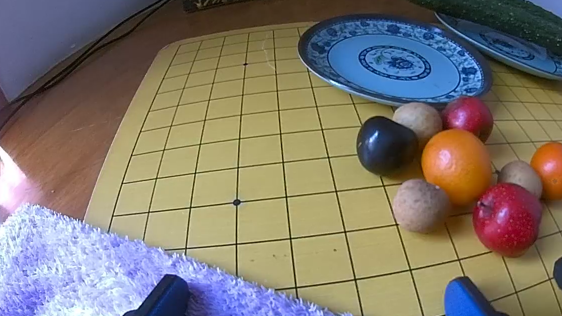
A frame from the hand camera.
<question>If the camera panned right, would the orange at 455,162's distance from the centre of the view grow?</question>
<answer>No.</answer>
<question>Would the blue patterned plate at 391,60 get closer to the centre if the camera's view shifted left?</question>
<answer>No.</answer>
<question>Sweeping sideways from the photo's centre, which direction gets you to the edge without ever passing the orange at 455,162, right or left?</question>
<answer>Left.</answer>
